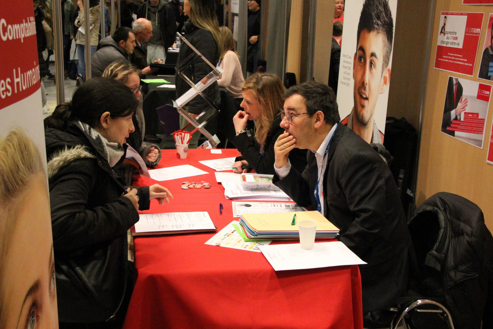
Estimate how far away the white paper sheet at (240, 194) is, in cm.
213.1
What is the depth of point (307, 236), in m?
1.490
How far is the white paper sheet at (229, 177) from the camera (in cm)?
243.6
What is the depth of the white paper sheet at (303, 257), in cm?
147.6
